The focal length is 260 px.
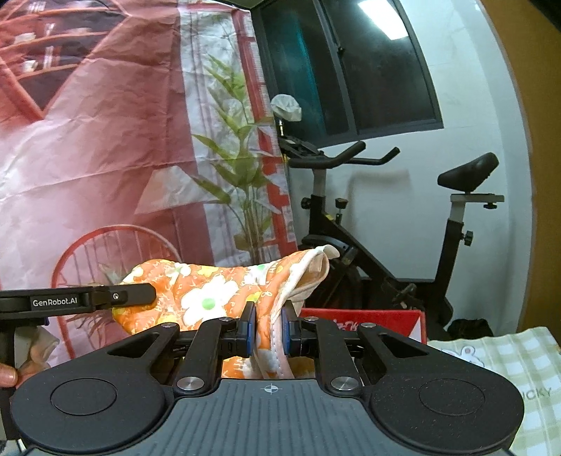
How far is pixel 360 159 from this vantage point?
112.2 cm

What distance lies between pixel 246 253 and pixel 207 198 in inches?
9.57

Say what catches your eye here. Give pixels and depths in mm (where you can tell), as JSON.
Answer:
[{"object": "exercise bike", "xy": [448, 252], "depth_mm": 753}, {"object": "red box", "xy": [386, 324]}]

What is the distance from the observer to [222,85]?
31.97 inches

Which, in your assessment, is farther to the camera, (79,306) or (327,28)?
(327,28)

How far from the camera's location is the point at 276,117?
145.1 cm

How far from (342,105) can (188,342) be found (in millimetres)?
1548

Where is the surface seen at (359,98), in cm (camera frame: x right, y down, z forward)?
(49.1, -79.9, 121.0)

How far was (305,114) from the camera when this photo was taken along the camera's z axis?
1.517m

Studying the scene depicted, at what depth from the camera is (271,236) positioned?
1.003 metres

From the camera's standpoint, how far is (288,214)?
1059mm

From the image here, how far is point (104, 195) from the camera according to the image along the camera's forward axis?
57.6cm

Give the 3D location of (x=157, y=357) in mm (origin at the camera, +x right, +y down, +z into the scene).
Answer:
(-33, 33, 67)

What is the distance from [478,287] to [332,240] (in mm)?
743

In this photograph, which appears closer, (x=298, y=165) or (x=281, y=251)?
(x=298, y=165)

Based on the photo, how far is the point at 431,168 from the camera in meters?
0.959

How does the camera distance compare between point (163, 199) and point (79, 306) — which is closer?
point (79, 306)

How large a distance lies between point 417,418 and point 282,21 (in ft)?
7.078
